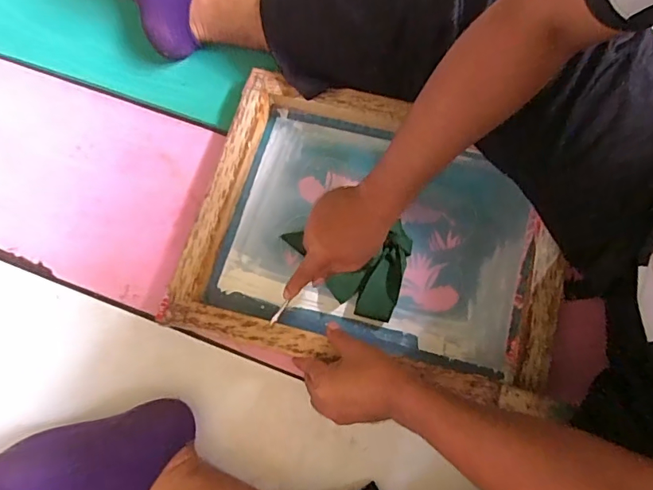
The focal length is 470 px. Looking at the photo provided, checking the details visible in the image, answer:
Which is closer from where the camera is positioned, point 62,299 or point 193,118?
point 62,299

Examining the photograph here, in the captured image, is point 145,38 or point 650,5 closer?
point 650,5

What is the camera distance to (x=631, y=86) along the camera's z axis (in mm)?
462

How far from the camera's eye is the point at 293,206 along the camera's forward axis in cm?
64.4

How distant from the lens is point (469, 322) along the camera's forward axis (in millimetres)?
595

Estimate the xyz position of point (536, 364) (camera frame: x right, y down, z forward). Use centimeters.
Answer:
(24.6, 14.0, 53.8)

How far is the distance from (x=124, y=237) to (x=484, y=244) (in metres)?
0.48

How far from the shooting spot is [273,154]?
672 mm

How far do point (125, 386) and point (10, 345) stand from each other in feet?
0.53

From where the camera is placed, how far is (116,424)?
0.56 metres

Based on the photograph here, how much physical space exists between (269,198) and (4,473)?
418 millimetres

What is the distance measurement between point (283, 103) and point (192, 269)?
0.26 meters

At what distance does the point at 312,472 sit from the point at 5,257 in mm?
489

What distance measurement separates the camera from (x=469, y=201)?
2.004ft

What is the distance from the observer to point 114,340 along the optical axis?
62.2cm

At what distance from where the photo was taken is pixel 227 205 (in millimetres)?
630

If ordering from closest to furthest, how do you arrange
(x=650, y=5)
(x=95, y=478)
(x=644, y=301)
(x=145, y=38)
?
1. (x=650, y=5)
2. (x=644, y=301)
3. (x=95, y=478)
4. (x=145, y=38)

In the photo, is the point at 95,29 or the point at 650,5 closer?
the point at 650,5

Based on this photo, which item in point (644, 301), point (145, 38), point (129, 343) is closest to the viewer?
point (644, 301)

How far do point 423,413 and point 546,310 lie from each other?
0.22 metres

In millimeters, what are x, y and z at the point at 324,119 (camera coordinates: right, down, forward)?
(-2, -178, 673)

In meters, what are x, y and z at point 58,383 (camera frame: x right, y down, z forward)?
(-0.332, 0.172, 0.616)

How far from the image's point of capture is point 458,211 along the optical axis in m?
0.61
